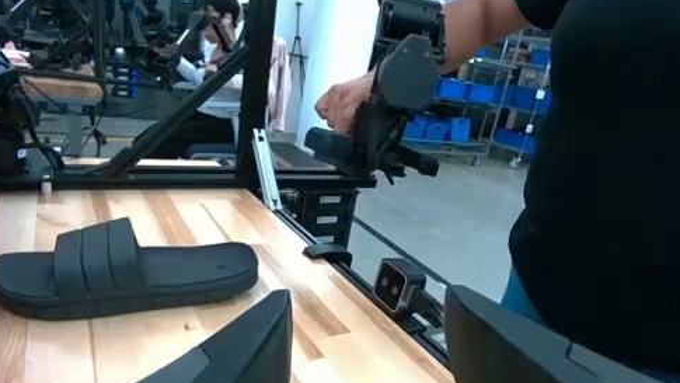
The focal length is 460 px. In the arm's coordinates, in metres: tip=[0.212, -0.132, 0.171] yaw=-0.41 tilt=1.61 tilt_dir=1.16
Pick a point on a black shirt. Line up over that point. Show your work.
Black shirt: at (644, 239)
Going straight down, the gripper lands: below the image
Gap right in the image ≈ 0.278 m
Gap up in the image ≈ 0.283 m
Image right, in the arm's axes = (cos(yaw), sin(yaw)) = (cos(-0.41), sin(-0.41)) = (0.917, -0.399)
Image up, in the arm's axes = (-sin(yaw), cos(yaw)) = (0.399, 0.917)
Move = gap right * image right + gap up * image up = 0.278 * (0.917, -0.399) + 0.283 * (0.399, 0.917) = (0.368, 0.149) m
Goal = tip + move = (0.212, -0.132) + (0.368, 0.149) = (0.580, 0.017) m
Length of the move = sqrt(0.368^2 + 0.149^2) = 0.397 m
Lined up to begin with (within 0.02 m)? 0.397 >= 0.02, so no
